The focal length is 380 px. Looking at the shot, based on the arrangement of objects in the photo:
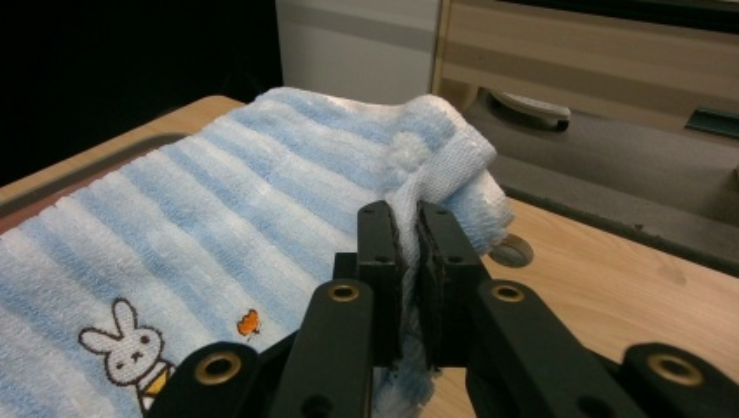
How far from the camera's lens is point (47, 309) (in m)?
0.11

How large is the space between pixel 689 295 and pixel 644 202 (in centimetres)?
121.4

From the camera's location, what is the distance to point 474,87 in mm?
1854

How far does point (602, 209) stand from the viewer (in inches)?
51.51

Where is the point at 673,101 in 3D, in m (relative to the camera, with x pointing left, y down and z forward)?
(-0.858, -0.301, 1.058)

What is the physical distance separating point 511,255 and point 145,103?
149.2 centimetres

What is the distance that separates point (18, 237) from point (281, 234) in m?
0.08

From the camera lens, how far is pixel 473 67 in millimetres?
1317

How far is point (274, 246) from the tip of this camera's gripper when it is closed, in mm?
51

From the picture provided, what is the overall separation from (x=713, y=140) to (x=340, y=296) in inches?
55.17

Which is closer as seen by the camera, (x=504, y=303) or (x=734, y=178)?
(x=504, y=303)

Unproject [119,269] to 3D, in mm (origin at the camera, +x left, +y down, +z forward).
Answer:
(81, 20, 122)

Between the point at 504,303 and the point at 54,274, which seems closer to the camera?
the point at 504,303

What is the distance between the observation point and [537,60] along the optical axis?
1.19m

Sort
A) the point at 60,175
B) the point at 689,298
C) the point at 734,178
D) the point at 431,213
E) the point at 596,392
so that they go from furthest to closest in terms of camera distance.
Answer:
the point at 734,178, the point at 60,175, the point at 689,298, the point at 431,213, the point at 596,392

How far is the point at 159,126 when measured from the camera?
572mm

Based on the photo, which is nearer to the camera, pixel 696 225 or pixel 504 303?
pixel 504 303

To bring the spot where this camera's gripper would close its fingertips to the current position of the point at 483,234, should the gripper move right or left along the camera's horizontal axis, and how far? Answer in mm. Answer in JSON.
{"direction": "right", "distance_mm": 23}

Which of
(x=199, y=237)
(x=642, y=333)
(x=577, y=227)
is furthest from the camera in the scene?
(x=577, y=227)

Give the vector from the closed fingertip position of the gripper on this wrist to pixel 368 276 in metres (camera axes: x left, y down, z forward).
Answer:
(0.009, 0.007, -0.035)

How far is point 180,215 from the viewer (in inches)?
5.70

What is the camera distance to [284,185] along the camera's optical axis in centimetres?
16.2

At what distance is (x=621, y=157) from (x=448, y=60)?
84.9 centimetres

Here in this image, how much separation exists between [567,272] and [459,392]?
0.558ft

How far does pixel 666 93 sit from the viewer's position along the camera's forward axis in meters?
1.06

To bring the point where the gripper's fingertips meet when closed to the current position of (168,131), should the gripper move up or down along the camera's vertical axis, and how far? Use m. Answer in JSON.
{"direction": "up", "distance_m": 0.121}

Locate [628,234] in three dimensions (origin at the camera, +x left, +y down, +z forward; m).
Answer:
(-0.843, 0.084, 1.222)
